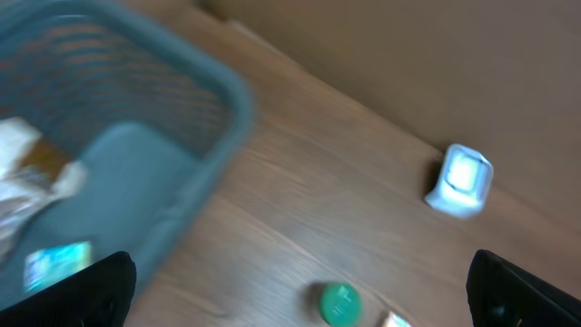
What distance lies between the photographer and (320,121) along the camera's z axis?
683 millimetres

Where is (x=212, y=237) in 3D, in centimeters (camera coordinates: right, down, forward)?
(-14.4, 13.3, 53.7)

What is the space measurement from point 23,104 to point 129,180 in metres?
0.184

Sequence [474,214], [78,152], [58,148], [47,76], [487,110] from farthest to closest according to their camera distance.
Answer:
1. [474,214]
2. [487,110]
3. [78,152]
4. [58,148]
5. [47,76]

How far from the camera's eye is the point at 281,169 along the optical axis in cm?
61.7

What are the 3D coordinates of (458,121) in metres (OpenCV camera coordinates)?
(0.361, -0.093, 0.633)

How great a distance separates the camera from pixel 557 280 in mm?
649

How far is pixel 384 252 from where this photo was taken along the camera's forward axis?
1.944ft

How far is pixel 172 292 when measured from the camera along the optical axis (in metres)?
0.491

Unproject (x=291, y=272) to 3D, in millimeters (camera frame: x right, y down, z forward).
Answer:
(0, 200, 542)

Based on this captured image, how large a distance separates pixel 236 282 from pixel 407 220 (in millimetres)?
373

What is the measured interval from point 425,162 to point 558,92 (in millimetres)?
274

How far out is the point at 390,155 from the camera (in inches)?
27.06

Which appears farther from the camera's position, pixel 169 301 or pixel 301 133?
pixel 301 133

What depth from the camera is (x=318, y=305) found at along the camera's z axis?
0.529 metres

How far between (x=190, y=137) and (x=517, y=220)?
2.473 feet

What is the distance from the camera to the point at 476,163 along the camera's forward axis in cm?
61.7

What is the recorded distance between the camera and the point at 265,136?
64.0cm

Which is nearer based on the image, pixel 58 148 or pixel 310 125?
pixel 58 148

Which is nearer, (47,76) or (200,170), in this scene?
(200,170)

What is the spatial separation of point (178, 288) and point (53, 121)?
32.4 centimetres

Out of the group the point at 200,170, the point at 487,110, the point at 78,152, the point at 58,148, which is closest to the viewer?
the point at 200,170

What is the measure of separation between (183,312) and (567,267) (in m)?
0.830
